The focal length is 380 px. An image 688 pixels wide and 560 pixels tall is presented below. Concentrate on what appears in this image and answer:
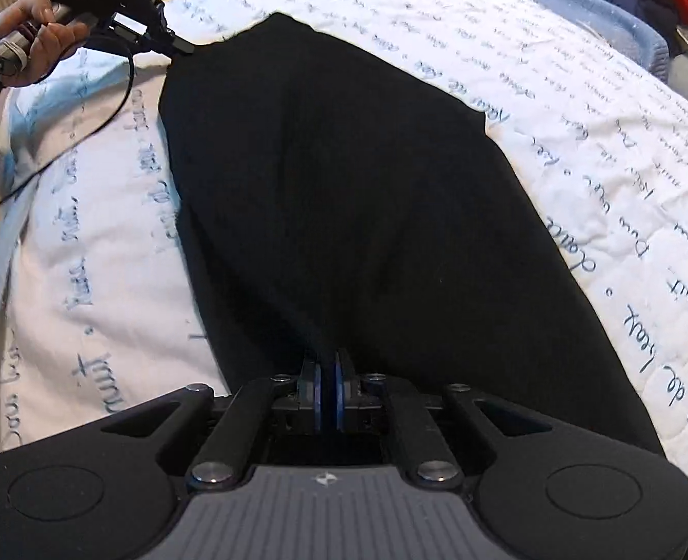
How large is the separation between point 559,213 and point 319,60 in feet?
0.762

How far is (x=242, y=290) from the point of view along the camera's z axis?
16.1 centimetres

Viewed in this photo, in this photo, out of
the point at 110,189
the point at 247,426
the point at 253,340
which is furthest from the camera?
the point at 110,189

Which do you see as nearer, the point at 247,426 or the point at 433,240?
the point at 247,426

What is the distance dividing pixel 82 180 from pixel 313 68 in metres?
0.202

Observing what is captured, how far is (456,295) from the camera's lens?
0.547 ft

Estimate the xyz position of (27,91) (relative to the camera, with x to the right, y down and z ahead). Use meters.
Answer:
(-0.424, -0.254, 0.336)

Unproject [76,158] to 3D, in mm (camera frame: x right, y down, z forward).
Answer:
(-216, -98, 244)

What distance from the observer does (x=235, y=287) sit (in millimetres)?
164

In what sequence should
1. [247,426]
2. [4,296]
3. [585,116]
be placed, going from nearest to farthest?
[247,426] < [4,296] < [585,116]

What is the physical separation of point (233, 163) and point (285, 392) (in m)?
0.155

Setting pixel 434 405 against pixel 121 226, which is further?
pixel 121 226

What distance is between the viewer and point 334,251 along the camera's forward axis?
176mm

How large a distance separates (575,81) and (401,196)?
332mm

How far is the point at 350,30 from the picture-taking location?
0.377 metres

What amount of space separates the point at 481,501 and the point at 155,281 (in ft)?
0.596

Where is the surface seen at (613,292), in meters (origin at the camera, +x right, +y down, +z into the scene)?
(0.162, 0.009, 0.189)

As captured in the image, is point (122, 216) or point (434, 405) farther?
point (122, 216)

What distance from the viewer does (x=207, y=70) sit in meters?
0.302

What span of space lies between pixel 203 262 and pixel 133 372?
65mm

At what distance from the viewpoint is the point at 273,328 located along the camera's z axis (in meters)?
0.151

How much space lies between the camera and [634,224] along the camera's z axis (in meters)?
0.220

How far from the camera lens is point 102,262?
0.613 ft
